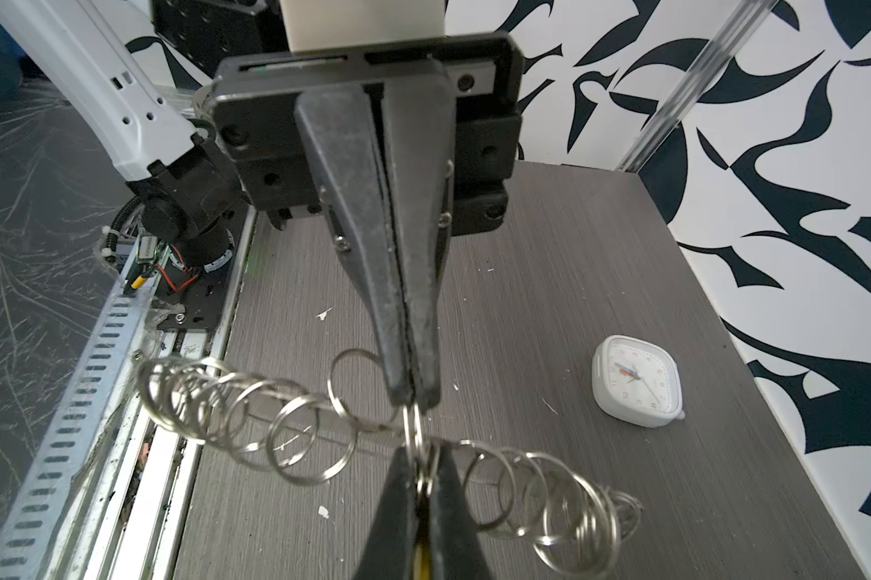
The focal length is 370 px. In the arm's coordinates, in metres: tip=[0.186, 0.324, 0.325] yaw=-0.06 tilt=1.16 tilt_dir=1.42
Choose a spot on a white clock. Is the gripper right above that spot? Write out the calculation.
White clock: pixel (637, 393)
Going straight down, the gripper lands at: (348, 545)
Error right in the image ~ 0.324 m
Error up in the image ~ 0.135 m
Image right, in the arm's axes = (cos(yaw), sin(yaw)) = (cos(-0.06), sin(-0.06)) = (0.998, -0.060)
Image up, in the arm's axes = (-sin(yaw), cos(yaw)) = (0.060, 0.998)
Move = error right * image right + error up * image up = 0.324 * (0.998, -0.060) + 0.135 * (0.060, 0.998) = (0.331, 0.115) m
Target = tip + move = (0.186, 0.324) + (0.331, 0.115) = (0.517, 0.439) m
Length of the move = sqrt(0.331**2 + 0.115**2) = 0.350 m
Lined up (within 0.02 m)? 0.350 >= 0.02, so no
